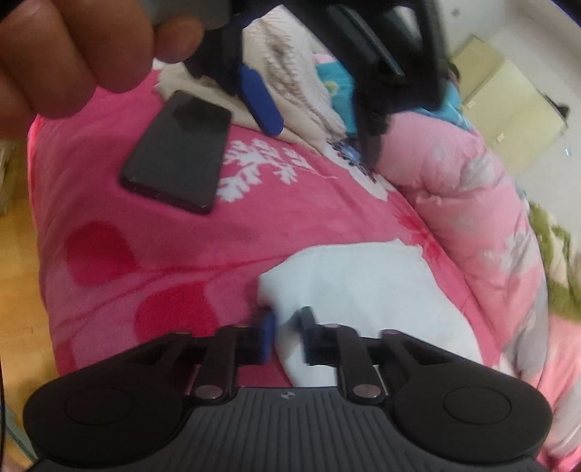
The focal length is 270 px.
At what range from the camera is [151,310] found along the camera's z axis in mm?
126

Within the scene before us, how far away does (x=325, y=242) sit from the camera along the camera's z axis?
250 mm

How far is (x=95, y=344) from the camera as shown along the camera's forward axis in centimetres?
9.8

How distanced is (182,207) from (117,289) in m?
0.078

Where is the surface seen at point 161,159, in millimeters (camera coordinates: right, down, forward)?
(-97, -68, 184)

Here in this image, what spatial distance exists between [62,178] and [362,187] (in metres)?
0.410

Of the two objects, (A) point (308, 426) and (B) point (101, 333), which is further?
(B) point (101, 333)

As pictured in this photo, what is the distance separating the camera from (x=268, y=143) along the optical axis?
0.316 m

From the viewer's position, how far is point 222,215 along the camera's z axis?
0.644 ft

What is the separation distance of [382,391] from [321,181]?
302 mm

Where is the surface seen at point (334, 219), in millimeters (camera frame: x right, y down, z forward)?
(51, -32, 292)

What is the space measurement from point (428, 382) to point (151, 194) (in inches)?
7.26

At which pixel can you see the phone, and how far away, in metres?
(177,152), 0.198 metres

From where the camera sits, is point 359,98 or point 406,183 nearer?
point 359,98

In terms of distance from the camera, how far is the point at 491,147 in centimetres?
154.8

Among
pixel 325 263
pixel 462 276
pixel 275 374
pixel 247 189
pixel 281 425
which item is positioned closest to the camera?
pixel 281 425

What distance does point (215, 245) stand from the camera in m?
0.176

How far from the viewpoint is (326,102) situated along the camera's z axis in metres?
0.461

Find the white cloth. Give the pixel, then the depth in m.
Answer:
[364, 282], 0.212 m
